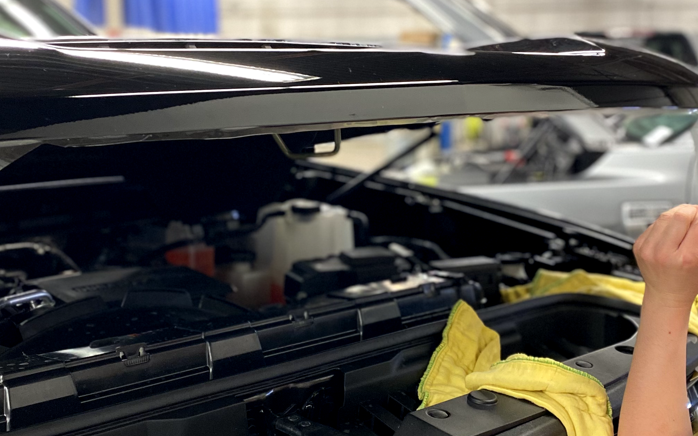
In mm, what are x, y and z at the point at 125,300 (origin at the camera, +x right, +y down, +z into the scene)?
(-377, 140, 1368)

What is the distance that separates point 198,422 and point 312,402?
0.19 meters

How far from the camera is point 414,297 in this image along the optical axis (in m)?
1.41

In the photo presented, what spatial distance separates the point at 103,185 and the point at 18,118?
4.11ft

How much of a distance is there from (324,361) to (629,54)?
28.4 inches

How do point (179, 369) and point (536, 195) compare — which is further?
point (536, 195)

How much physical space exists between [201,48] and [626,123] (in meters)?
3.27

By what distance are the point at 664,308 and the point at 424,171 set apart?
4666 mm

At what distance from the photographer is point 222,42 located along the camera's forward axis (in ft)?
3.70

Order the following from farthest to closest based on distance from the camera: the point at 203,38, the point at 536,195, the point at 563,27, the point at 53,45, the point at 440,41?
the point at 563,27 > the point at 440,41 > the point at 536,195 > the point at 203,38 > the point at 53,45

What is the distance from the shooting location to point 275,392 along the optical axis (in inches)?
44.5

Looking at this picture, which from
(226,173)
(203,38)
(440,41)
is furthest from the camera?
(440,41)

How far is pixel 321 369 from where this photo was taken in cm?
119

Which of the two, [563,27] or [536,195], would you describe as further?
[563,27]

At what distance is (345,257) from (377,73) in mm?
656

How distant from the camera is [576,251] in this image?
192cm

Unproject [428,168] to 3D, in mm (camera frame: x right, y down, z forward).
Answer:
(559, -345, 5741)

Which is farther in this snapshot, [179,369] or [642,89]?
[642,89]

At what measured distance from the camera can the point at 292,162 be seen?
2.09 metres

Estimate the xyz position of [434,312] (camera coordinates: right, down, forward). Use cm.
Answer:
(15, 16, 140)

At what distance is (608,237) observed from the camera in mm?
1940

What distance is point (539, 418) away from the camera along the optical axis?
3.48 feet

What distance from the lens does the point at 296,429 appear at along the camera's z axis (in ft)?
3.50
